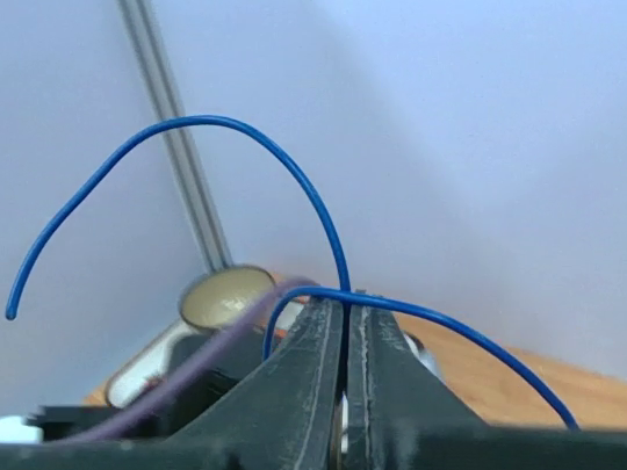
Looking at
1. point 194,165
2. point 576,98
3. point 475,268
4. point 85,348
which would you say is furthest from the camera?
point 194,165

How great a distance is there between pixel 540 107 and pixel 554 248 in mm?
163

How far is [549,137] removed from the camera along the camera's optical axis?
71.0 cm

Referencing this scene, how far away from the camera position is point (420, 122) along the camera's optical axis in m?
0.802

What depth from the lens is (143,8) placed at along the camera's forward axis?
97.7 centimetres

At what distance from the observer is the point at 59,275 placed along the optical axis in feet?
3.242

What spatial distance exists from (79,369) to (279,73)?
488 mm

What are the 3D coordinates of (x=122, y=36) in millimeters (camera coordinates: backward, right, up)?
(-987, -249, 261)

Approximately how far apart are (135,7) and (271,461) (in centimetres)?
97.8

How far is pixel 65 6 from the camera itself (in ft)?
3.019

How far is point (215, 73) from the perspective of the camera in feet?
3.189

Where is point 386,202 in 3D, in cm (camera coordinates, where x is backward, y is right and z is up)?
(-90.4, 8.9, 4.0)

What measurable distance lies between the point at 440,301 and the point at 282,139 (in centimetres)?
28.7

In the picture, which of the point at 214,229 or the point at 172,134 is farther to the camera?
the point at 214,229

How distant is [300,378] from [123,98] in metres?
0.963

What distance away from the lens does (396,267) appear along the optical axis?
0.957 meters

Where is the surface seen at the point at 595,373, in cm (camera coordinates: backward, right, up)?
(-84.0, 32.1, -15.7)

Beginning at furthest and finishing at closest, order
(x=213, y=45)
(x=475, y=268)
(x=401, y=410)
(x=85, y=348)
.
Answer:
1. (x=85, y=348)
2. (x=213, y=45)
3. (x=475, y=268)
4. (x=401, y=410)

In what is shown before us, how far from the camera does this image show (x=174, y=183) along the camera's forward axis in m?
1.103

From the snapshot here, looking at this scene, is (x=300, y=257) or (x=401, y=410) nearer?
(x=401, y=410)

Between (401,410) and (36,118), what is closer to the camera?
(401,410)

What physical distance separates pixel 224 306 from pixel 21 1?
440 mm

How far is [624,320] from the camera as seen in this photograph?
0.776m
